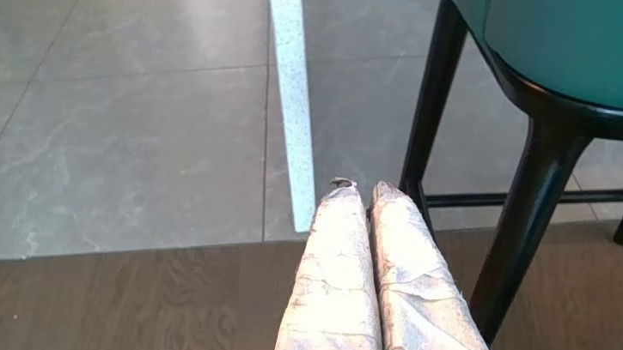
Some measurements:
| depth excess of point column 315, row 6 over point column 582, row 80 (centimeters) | 137.7 |
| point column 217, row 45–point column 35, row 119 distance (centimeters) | 50.7 |
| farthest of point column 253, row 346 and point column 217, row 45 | point column 217, row 45 |
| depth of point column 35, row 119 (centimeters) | 134.0 |
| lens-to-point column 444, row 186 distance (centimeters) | 110.8 |
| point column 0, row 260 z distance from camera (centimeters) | 100.8 |
